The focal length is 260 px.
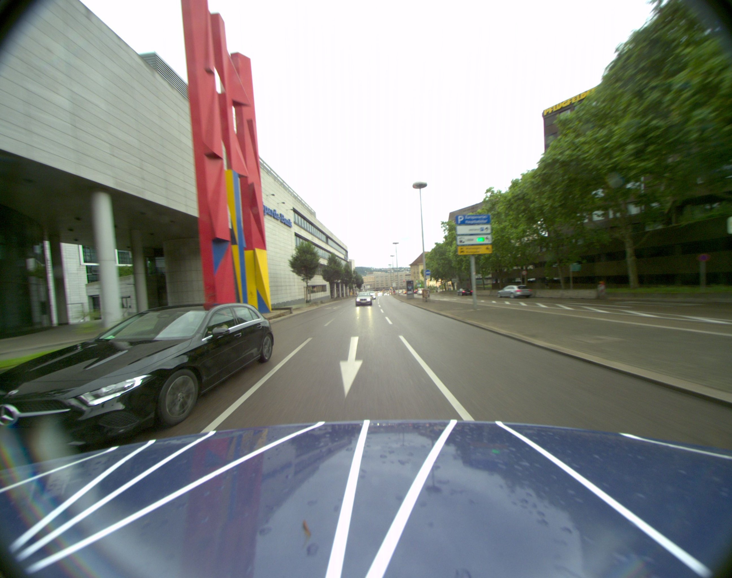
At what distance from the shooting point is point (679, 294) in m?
16.5

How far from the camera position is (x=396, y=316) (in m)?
15.3

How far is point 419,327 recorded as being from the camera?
10483 millimetres

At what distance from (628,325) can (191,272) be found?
1199 inches

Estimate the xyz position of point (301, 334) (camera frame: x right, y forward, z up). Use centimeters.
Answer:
(-263, 1019, -170)

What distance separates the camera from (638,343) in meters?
5.77

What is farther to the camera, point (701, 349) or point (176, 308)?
point (176, 308)

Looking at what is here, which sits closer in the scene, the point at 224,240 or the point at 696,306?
the point at 224,240

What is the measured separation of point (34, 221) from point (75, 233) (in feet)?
12.3

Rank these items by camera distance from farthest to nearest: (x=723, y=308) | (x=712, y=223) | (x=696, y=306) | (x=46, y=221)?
(x=712, y=223) > (x=46, y=221) > (x=696, y=306) > (x=723, y=308)

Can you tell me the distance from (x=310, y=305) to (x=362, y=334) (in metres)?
17.9

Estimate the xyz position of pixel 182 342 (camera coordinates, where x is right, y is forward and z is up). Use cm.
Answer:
(-333, 463, -91)

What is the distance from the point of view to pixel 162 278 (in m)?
29.8

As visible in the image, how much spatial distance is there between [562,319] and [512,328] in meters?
2.24

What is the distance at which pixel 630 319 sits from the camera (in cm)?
972

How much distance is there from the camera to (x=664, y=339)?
19.2ft

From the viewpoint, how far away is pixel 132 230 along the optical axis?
20.2 meters

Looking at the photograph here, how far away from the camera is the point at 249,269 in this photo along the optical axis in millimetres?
15930

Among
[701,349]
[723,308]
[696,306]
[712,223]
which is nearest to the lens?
[701,349]

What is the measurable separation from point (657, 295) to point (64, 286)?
45144 mm

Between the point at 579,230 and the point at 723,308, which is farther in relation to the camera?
the point at 579,230

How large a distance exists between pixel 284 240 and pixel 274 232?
2770 mm

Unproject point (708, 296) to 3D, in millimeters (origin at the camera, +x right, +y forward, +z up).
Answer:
(20020, 15091, -267)
